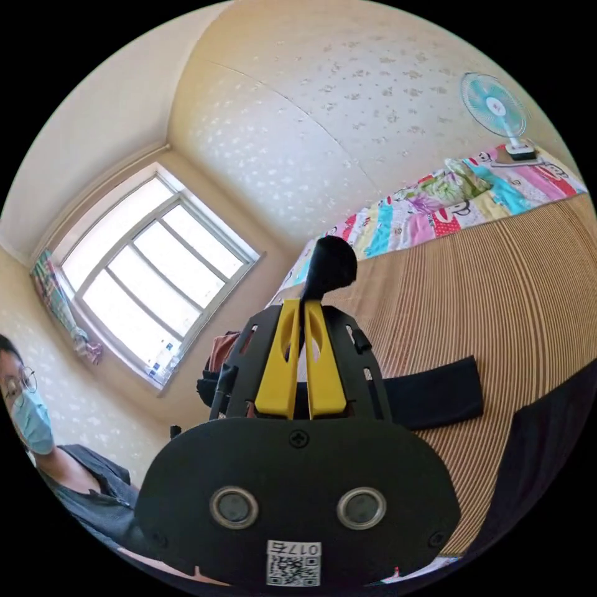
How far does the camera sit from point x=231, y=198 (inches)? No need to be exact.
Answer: Roughly 70 in.
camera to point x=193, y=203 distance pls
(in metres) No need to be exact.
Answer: Around 1.70 m.
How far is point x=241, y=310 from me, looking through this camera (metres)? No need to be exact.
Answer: 1.78 m from the camera.
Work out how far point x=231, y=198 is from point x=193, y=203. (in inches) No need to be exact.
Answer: Best guess: 19 in.
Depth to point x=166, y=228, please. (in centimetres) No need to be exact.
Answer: About 156 cm from the camera.
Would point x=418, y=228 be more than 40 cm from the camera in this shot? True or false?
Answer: true
